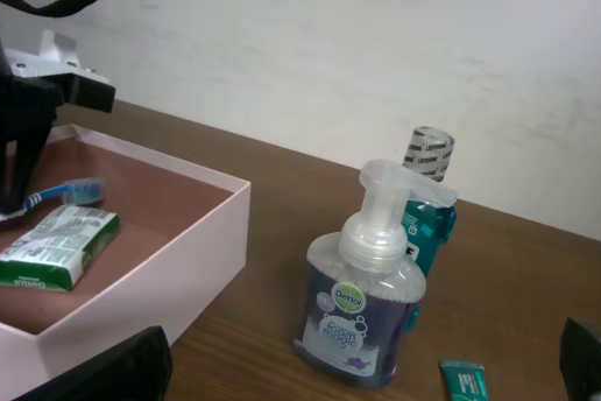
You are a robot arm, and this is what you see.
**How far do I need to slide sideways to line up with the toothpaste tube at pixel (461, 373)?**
Right 3.4 inches

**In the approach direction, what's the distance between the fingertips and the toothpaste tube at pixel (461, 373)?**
5.8 inches

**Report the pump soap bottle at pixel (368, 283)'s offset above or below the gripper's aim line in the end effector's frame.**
Down 2.7 inches

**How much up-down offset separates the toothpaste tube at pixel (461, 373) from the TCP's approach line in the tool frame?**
Down 6.8 inches

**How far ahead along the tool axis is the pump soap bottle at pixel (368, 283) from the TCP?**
4.9 inches

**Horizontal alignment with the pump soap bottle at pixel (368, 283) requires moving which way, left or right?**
Right

